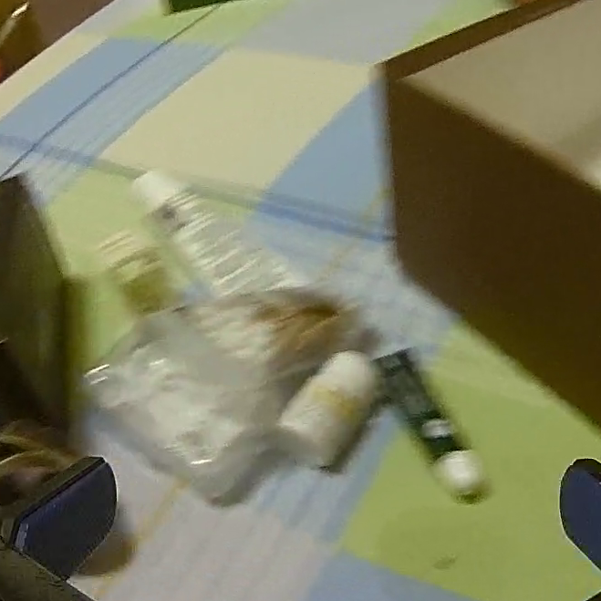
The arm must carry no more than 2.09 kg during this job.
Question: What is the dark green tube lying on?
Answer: The checked cloth.

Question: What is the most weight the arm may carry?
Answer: 2.09 kg

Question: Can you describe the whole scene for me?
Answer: A group of small items, including a bottle, tubes and a plastic bag, lies on a cloth patterned in green, blue and cream. Brown box-like objects stand on the left and right. The picture is blurry, and two dark gripper tips show at the lower edges.

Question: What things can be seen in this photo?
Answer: A clear plastic bag, a white bottle, tubes with white caps, a small yellowish item and brown boxes on a checked cloth.

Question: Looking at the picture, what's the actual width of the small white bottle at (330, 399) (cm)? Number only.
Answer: 3.1

